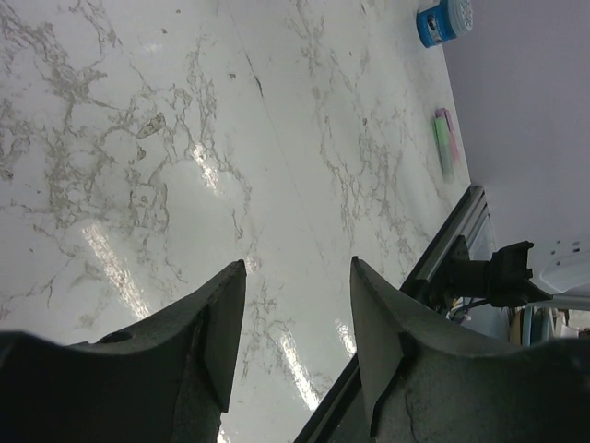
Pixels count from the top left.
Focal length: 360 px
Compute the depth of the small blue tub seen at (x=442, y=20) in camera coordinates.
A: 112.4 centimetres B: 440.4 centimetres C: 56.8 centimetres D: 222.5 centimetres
C: 56.8 centimetres

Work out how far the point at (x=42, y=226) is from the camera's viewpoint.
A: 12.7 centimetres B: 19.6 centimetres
B: 19.6 centimetres

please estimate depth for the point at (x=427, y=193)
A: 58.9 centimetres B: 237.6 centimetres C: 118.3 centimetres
A: 58.9 centimetres

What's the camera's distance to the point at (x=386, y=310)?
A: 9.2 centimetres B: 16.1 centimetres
A: 9.2 centimetres

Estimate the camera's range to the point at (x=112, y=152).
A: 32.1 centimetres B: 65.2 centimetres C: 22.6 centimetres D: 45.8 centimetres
C: 22.6 centimetres

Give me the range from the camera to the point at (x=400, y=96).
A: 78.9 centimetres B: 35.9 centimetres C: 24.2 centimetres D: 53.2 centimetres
D: 53.2 centimetres

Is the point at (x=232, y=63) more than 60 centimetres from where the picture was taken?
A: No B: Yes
A: No

